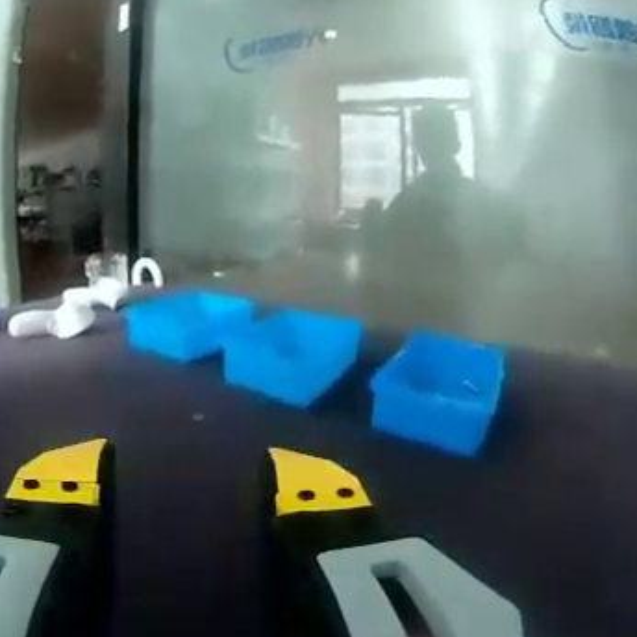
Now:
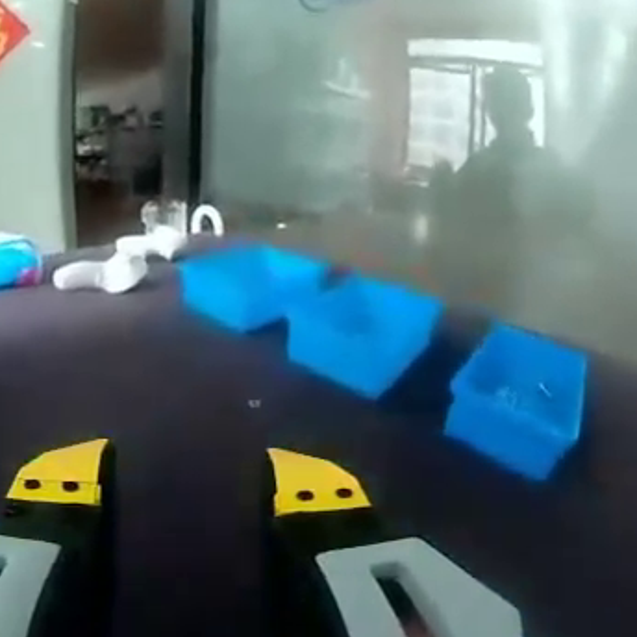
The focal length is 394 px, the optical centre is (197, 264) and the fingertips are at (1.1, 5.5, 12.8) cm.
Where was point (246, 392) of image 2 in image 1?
[191, 409]
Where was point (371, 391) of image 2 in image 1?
[301, 400]
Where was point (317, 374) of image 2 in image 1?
[252, 391]
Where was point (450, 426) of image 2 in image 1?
[377, 420]
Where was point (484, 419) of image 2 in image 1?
[409, 411]
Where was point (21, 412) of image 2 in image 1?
out of view
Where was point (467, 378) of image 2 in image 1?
[387, 378]
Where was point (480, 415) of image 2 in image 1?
[405, 408]
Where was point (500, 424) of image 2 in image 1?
[425, 413]
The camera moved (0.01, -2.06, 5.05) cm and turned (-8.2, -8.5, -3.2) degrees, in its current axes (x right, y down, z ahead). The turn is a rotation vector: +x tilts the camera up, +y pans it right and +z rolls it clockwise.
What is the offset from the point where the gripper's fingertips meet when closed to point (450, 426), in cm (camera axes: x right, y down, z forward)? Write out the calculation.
Same point in image 1: (377, 420)
Lens distortion: too large to triangulate
Depth: about 24.7 cm
Right of the camera: about 20.3 cm
Down from the camera: about 13.0 cm
Offset = (right, down, depth) - fingertips = (20.3, 13.0, 24.7) - (1.1, 5.5, 12.8) = (19.2, 7.5, 11.9) cm
Is that point where the fingertips would close? no
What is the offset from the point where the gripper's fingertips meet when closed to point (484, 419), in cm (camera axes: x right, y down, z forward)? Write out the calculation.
Same point in image 1: (409, 411)
Lens distortion: too large to triangulate
Depth: about 22.1 cm
Right of the camera: about 21.6 cm
Down from the camera: about 11.7 cm
Offset = (right, down, depth) - fingertips = (21.6, 11.7, 22.1) - (1.1, 5.5, 12.8) = (20.5, 6.2, 9.3) cm
Is that point where the fingertips would close? no
